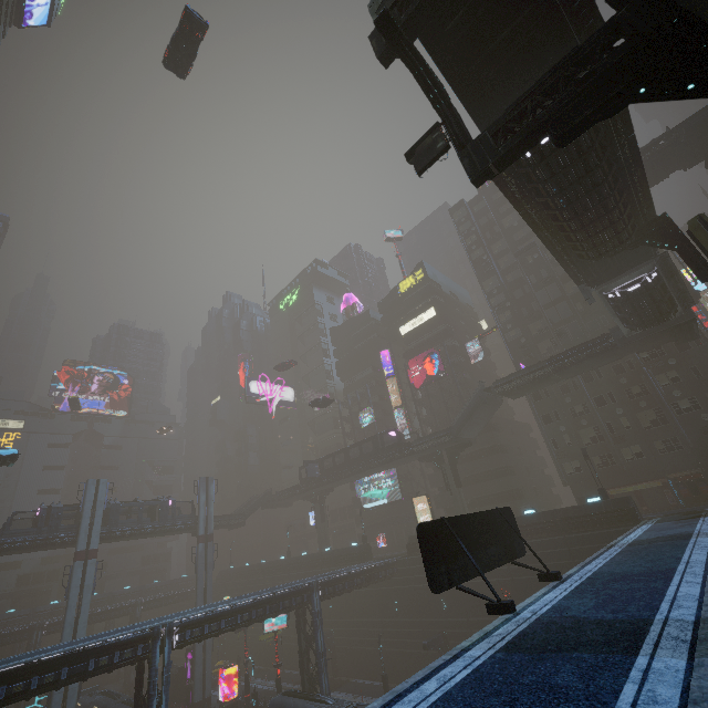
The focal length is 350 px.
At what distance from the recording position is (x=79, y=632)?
3809 centimetres

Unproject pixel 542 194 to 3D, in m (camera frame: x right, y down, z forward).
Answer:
(9.52, -8.07, 17.88)

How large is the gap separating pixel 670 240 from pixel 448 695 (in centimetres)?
2581

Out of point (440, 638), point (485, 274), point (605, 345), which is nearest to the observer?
point (605, 345)

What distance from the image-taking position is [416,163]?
13859mm

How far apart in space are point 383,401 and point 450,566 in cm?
5432

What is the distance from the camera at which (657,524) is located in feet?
81.6

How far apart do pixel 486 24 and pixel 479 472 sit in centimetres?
4848

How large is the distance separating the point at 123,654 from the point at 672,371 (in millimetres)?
52571

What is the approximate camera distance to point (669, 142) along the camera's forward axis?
32.2 m

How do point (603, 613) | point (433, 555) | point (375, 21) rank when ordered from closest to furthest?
point (603, 613) < point (433, 555) < point (375, 21)

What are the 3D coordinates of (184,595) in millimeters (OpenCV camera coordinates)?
(-32679, 46517, 68125)

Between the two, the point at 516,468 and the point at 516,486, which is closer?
the point at 516,486

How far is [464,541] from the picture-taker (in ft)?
43.2

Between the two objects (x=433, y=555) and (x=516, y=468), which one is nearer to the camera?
(x=433, y=555)

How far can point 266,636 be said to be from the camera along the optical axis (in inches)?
2058

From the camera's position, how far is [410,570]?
135ft

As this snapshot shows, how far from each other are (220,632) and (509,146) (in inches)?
1410

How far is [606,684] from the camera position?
5734 mm

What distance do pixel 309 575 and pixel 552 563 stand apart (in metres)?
35.1

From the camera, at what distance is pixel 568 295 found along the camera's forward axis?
4575cm

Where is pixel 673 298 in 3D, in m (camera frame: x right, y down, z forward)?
(25.19, -4.41, 27.94)

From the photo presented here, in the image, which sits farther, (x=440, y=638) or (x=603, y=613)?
(x=440, y=638)
